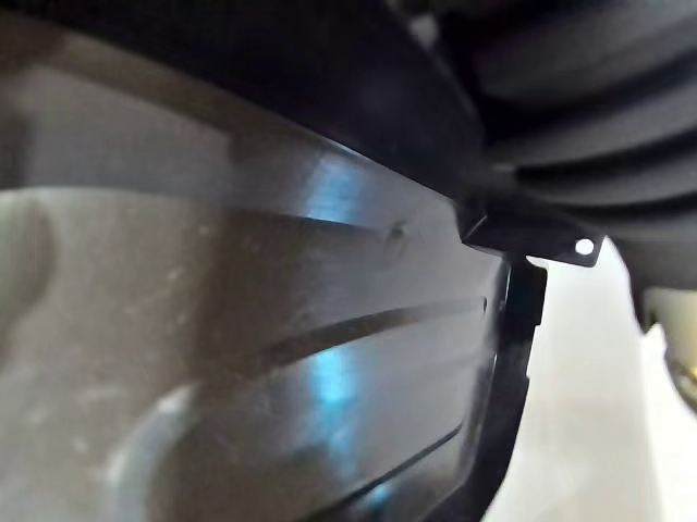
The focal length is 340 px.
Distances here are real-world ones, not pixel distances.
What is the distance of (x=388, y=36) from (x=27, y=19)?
0.310ft

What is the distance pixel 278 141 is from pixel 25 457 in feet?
0.364

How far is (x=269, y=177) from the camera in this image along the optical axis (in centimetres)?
11.4

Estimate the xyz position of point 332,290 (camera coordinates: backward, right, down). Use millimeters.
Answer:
(-148, -10, 4)

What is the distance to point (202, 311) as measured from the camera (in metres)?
0.108

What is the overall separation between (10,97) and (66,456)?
0.363ft

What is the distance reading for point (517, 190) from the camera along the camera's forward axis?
0.192 metres

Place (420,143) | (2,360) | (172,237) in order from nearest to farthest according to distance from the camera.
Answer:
(2,360), (172,237), (420,143)

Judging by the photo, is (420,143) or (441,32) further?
(420,143)

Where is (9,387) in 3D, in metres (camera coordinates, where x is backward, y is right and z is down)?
(-0.075, -0.076, 0.024)

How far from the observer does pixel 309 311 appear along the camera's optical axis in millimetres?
141

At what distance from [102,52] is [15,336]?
0.082m

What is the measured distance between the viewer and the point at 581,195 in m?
0.132

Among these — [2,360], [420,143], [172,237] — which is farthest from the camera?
[420,143]

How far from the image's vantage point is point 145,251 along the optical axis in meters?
0.119

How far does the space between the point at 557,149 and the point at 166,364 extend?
0.165 m

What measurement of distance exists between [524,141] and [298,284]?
10.1 centimetres

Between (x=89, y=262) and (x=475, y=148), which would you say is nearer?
(x=89, y=262)

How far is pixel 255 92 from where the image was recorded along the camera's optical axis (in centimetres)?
10.5

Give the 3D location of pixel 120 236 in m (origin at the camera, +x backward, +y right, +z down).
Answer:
(-0.113, -0.077, -0.015)

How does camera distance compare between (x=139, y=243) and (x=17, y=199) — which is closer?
(x=17, y=199)

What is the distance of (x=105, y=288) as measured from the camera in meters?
0.115

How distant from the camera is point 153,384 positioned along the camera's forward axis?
0.132 metres
